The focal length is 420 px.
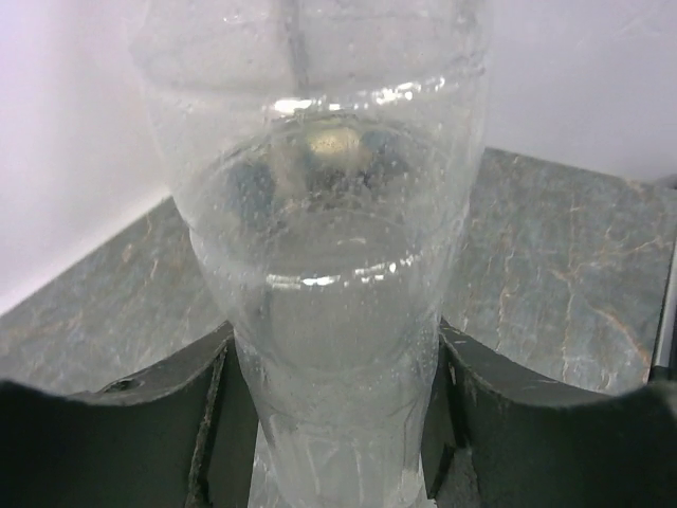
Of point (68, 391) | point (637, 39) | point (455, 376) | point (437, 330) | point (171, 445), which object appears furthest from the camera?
point (637, 39)

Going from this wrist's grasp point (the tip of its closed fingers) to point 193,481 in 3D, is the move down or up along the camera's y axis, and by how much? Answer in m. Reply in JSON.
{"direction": "down", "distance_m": 0.022}

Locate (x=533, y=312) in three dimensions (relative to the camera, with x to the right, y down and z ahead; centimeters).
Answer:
(21.6, 6.5, 47.2)

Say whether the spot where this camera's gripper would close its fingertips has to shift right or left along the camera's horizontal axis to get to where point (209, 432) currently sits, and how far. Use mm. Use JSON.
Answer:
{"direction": "left", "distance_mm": 26}

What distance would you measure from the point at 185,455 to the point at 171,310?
493 mm

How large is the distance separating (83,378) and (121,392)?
0.483m

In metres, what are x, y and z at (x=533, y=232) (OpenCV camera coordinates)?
(0.258, -0.032, 0.563)

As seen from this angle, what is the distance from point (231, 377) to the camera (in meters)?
0.098

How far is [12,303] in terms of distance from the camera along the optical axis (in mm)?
561

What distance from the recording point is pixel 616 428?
42 millimetres

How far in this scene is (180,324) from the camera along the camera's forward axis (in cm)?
50.7

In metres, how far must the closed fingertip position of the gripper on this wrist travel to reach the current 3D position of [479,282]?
0.399

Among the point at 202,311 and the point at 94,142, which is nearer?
the point at 202,311

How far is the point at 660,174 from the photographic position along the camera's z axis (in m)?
0.639

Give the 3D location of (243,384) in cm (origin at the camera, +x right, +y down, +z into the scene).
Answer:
(-2.7, 3.4, 10.9)

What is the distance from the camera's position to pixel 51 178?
569 mm

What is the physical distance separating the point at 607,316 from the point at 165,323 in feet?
1.699

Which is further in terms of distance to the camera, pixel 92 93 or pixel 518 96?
pixel 518 96

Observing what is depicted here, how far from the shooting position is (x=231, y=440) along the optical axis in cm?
9.8

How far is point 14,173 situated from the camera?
531mm

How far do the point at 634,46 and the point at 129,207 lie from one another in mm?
784

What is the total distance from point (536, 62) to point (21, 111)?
2.376 ft

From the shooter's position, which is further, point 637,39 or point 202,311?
point 637,39

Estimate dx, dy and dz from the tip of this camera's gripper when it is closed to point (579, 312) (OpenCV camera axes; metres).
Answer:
(0.267, 0.046, 0.317)

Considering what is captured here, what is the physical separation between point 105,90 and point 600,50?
710 millimetres

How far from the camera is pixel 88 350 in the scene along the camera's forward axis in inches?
19.33

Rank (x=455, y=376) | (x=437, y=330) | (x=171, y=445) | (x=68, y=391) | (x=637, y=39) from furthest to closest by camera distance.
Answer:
1. (x=637, y=39)
2. (x=68, y=391)
3. (x=437, y=330)
4. (x=455, y=376)
5. (x=171, y=445)
